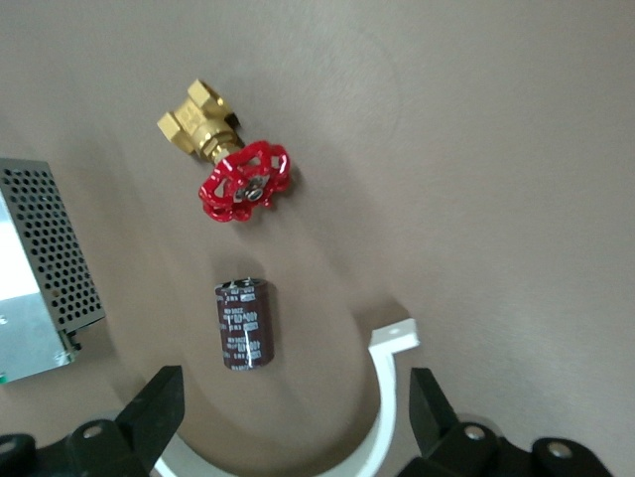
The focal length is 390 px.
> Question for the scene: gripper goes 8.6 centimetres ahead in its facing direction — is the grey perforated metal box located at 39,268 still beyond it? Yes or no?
no
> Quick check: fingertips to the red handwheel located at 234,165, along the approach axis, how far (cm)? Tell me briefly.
2.2 centimetres.
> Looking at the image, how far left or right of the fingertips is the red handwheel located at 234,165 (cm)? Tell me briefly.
Estimate: 3.0 centimetres to the left.
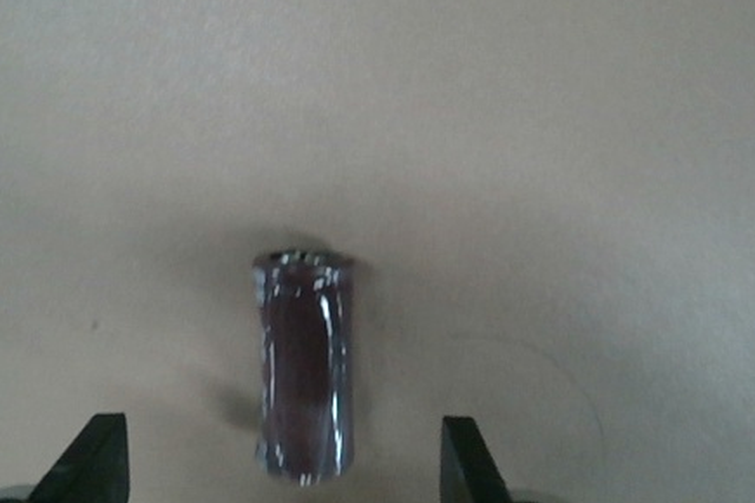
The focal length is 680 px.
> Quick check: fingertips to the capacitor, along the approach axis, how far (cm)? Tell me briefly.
2.6 centimetres.
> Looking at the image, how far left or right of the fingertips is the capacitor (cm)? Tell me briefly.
Estimate: 0.5 centimetres to the right.
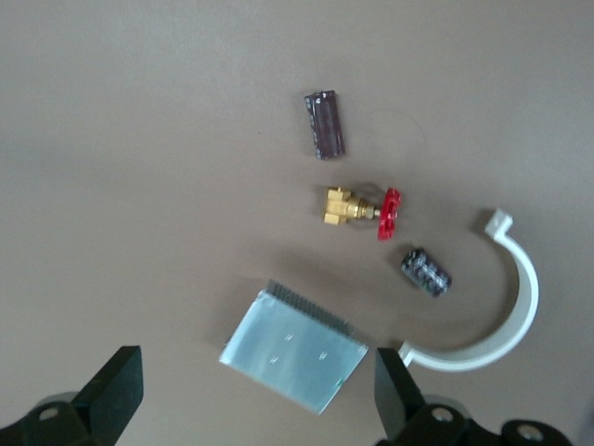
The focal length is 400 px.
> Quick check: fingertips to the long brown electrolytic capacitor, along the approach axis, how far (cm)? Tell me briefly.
22.5 centimetres.
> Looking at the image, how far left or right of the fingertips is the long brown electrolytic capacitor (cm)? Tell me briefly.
Estimate: 5.0 centimetres to the right.
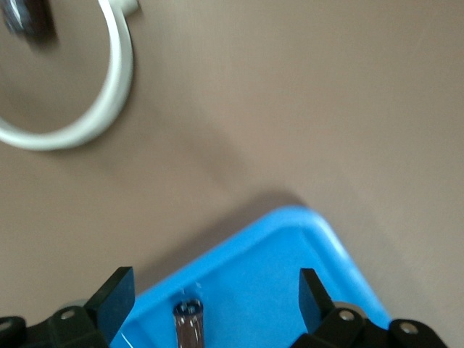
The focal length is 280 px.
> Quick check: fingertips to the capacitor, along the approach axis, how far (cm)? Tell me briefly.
8.8 centimetres.
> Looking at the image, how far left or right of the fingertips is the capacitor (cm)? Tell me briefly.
Estimate: 3.3 centimetres to the left.
